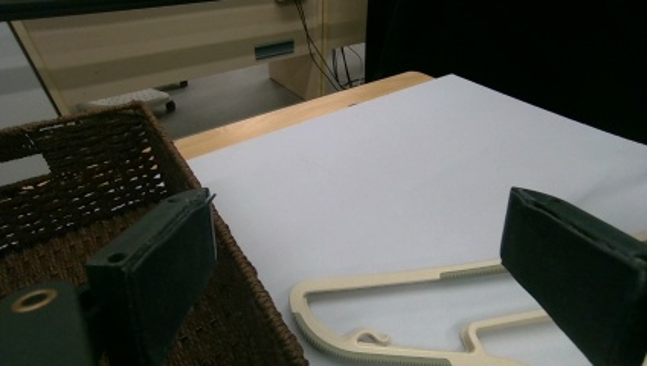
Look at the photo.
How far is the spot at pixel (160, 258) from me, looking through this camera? About 67 mm from the camera.
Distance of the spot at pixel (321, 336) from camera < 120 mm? No.
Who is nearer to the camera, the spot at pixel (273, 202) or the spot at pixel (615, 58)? The spot at pixel (273, 202) is closest.
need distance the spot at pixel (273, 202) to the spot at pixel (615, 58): About 963 mm apart.
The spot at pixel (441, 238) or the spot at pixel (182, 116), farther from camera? The spot at pixel (182, 116).
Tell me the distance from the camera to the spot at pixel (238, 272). It's roughly 168 mm from the lens.
